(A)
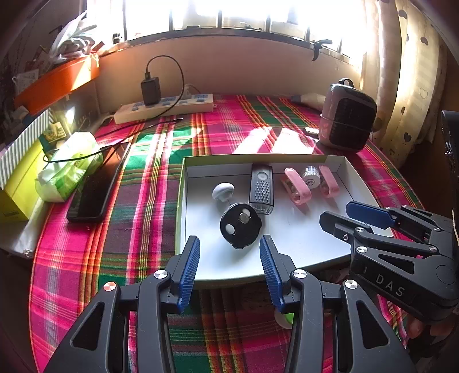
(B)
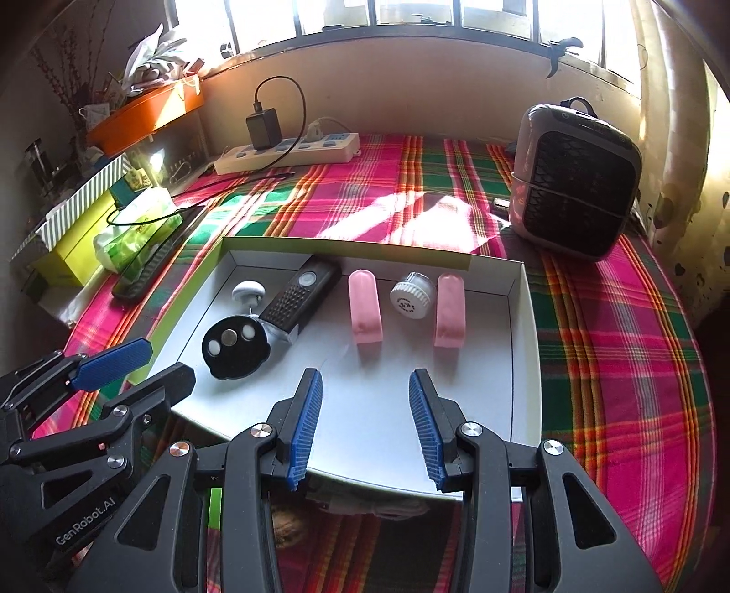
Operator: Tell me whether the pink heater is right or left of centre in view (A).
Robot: Right
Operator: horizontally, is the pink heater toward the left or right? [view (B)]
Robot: Right
